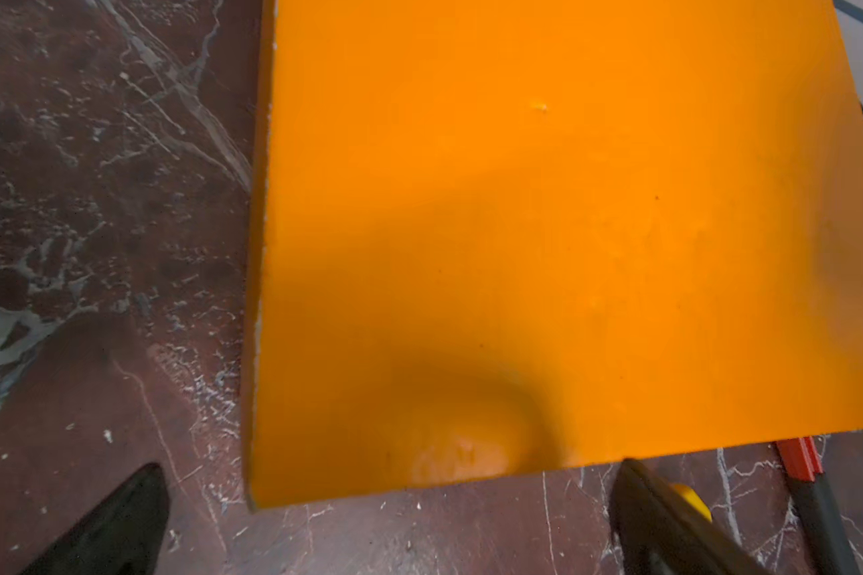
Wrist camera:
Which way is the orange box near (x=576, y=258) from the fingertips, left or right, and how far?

The off-center distance of the orange box near (x=576, y=258) from the gripper centerline is 5.0 cm right.

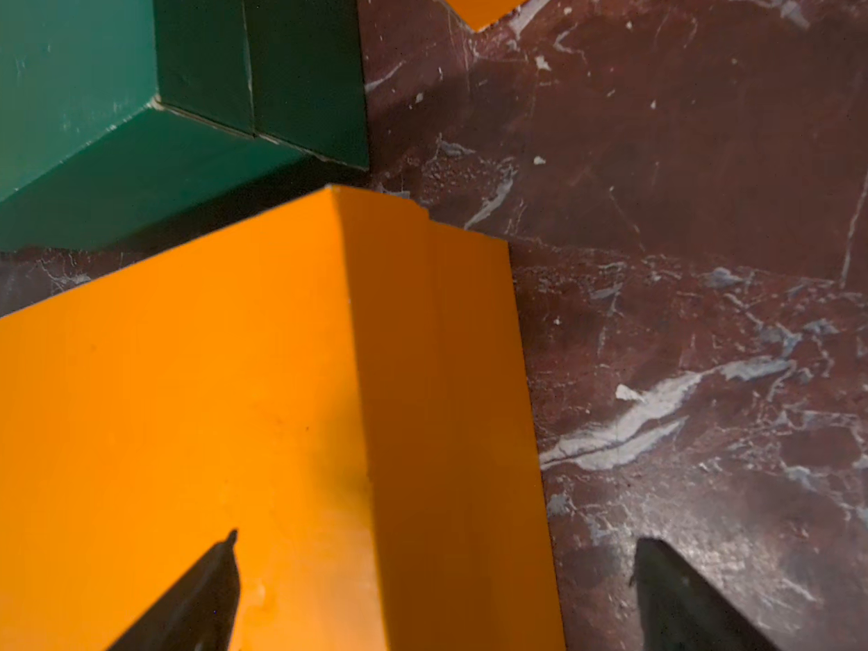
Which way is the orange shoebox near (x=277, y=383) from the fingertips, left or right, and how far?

The off-center distance of the orange shoebox near (x=277, y=383) from the gripper centerline is 4.6 cm left.

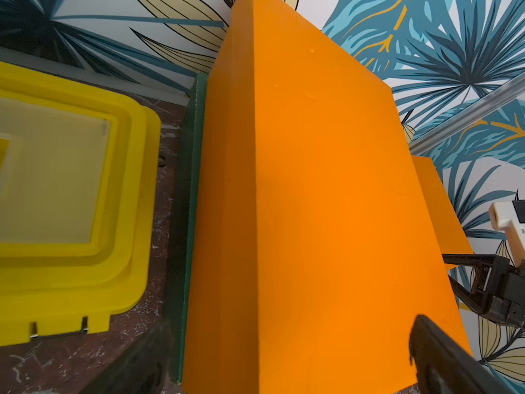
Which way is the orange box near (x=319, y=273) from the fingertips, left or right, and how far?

The off-center distance of the orange box near (x=319, y=273) from the gripper centerline is 2.0 cm right.

